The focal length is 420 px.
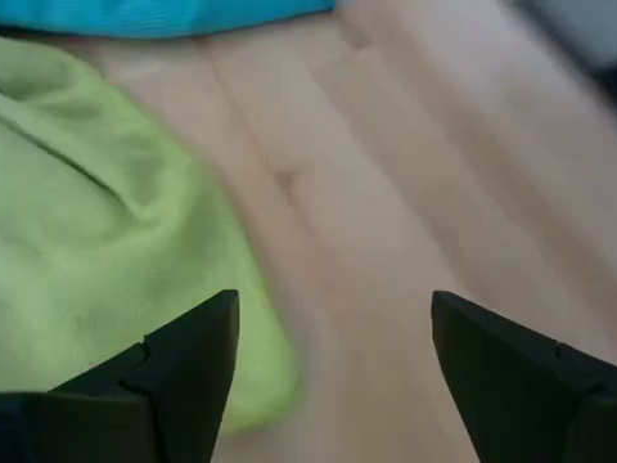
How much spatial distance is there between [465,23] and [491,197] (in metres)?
0.112

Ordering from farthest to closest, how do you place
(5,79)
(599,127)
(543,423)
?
1. (599,127)
2. (5,79)
3. (543,423)

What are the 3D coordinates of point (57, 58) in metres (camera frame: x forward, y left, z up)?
(0.190, 0.117, 0.081)

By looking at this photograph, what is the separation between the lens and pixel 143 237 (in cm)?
16.1

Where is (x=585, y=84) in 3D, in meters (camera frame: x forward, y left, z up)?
(0.241, -0.158, 0.084)

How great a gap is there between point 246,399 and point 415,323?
0.251ft

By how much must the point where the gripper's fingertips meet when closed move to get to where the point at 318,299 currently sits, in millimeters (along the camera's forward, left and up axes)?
(65, 3, -8)

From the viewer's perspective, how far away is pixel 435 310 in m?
0.104

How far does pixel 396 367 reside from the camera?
0.555ft

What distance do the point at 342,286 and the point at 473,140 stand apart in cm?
10.6

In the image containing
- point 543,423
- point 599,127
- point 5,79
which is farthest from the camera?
point 599,127

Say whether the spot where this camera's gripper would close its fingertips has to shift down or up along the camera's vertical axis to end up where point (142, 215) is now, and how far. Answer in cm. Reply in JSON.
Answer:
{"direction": "up", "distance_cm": 2.7}

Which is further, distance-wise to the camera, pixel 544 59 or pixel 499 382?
pixel 544 59

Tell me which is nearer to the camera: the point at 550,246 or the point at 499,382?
the point at 499,382

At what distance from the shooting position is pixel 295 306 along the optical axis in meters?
0.172

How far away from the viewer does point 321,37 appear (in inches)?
8.87

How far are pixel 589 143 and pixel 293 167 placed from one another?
162mm

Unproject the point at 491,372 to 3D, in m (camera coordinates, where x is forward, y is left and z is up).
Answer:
(0.078, -0.034, -0.026)

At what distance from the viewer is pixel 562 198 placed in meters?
0.210

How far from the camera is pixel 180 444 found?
0.067 m

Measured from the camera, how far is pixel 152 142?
18.0 cm

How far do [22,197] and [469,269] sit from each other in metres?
0.191

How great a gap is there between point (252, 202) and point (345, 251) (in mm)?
46

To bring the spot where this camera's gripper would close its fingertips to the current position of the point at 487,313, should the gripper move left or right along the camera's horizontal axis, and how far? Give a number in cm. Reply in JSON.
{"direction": "right", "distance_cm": 3.1}

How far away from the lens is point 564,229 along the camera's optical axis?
0.204 m

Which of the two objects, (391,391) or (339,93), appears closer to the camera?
(391,391)

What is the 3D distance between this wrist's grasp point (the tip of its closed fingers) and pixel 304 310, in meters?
0.064
